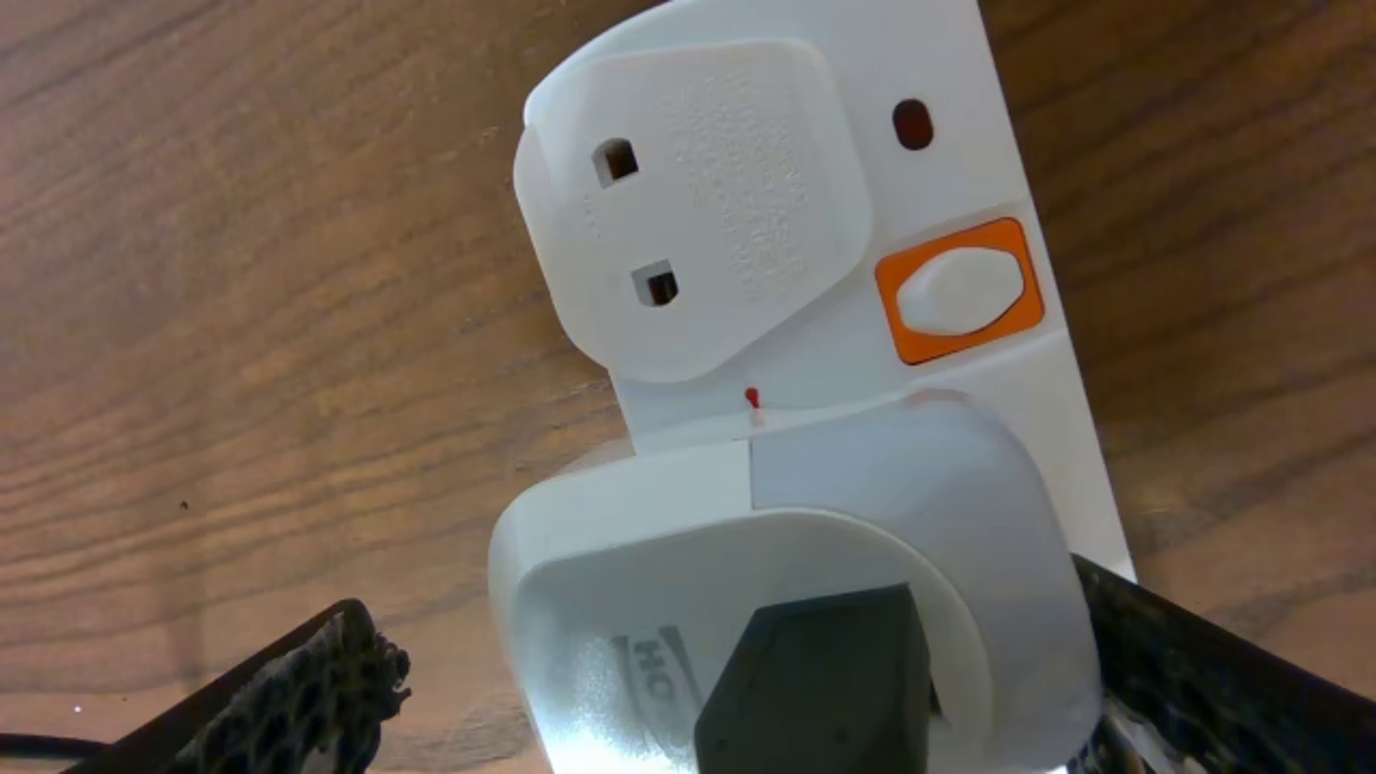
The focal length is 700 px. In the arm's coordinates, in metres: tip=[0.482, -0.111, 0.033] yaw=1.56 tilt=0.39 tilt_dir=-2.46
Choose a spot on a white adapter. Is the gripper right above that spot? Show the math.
White adapter: at (770, 183)
Where the gripper would land: (679, 639)
Gap right in the image ~ 0.009 m
Gap up in the image ~ 0.061 m
Image right, in the arm's axes = (cos(yaw), sin(yaw)) = (cos(1.56), sin(1.56)) = (0.011, 1.000)
Image up, in the arm's axes = (-sin(yaw), cos(yaw)) = (-1.000, 0.011)
Move = gap right * image right + gap up * image up = 0.009 * (0.011, 1.000) + 0.061 * (-1.000, 0.011) = (-0.061, 0.010) m
Goal = tip + move = (0.482, -0.111) + (-0.061, 0.010) = (0.421, -0.101) m
Distance to move = sqrt((-0.061)**2 + 0.010**2) = 0.062 m
Lined up (within 0.02 m)? 0.062 >= 0.02, so no
